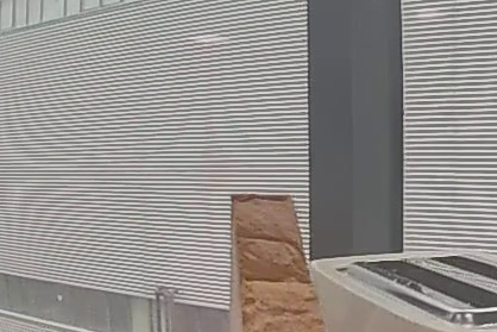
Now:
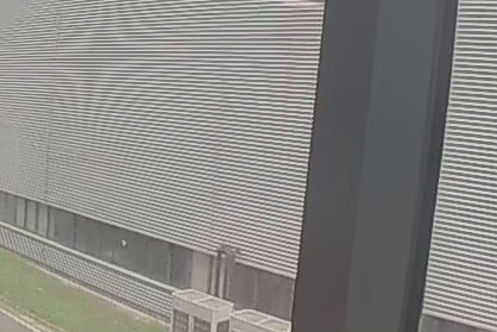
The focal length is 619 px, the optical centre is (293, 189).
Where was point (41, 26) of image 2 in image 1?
[22, 84]
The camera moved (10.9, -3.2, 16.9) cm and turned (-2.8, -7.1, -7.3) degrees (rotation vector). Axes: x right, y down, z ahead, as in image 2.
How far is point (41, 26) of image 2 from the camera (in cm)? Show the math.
Same point in image 1: (22, 84)
Lens distortion: too large to triangulate
Estimated depth: about 115.9 cm
